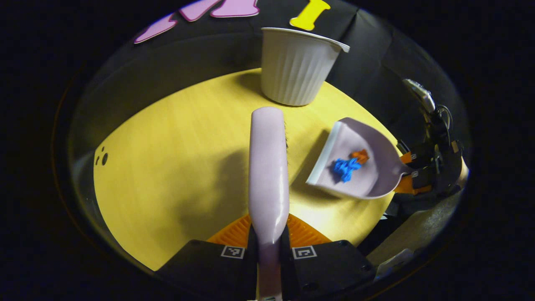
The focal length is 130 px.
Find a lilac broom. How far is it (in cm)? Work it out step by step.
Pixel: (268, 167)
Edges: (248, 204), (289, 204)
Size in the image = 289 − 248 = 41 px
Physical size ≈ 3.5 cm
Distance from the camera = focal length × physical size / size in the image = 130 × 3.5 / 41 = 11.1 cm
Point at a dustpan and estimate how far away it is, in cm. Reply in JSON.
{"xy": [368, 175], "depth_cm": 23.4}
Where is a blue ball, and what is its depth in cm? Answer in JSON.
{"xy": [343, 168], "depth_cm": 22.9}
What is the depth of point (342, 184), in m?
0.228
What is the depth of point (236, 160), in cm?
25.3
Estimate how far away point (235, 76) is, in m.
0.411
